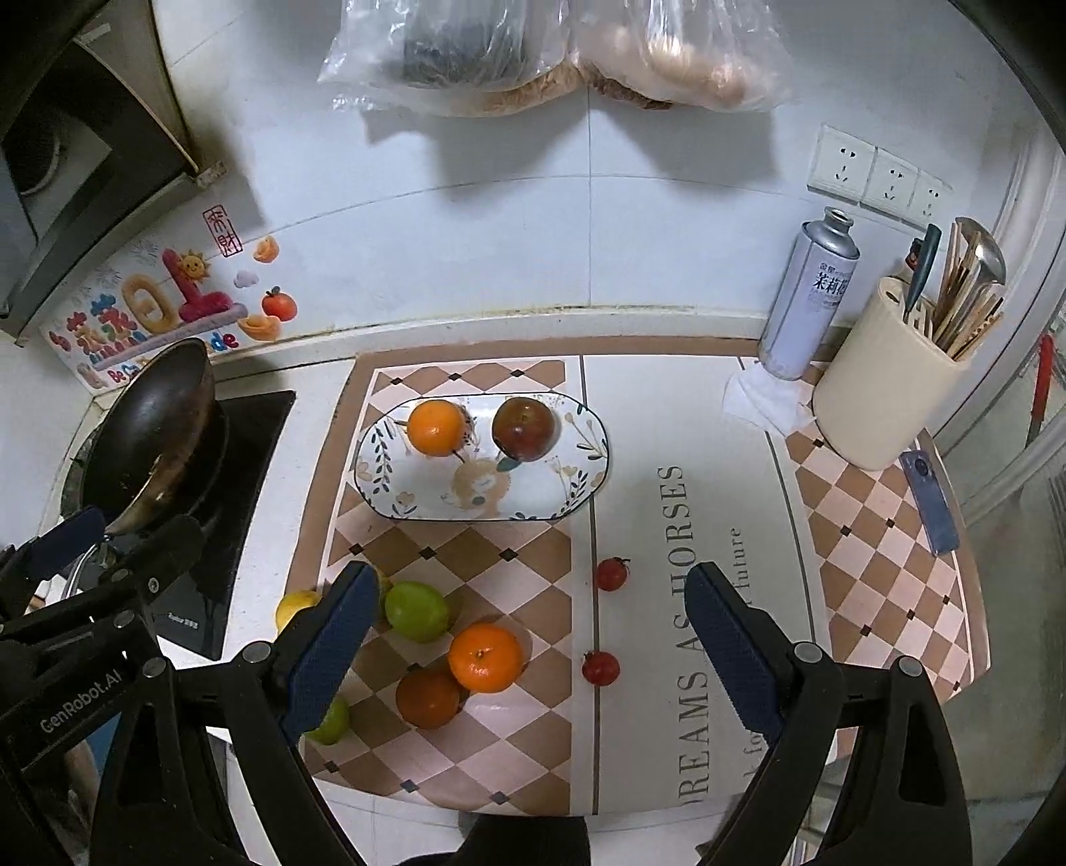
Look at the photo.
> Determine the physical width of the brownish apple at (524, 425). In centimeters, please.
about 6.6 cm
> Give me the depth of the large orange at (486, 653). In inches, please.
about 12.0 in
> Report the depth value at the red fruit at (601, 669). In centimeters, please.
about 31.0 cm
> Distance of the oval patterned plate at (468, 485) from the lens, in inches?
about 17.2 in
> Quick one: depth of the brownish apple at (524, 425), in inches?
about 16.1 in
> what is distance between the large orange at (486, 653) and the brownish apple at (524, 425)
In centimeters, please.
about 21.9 cm
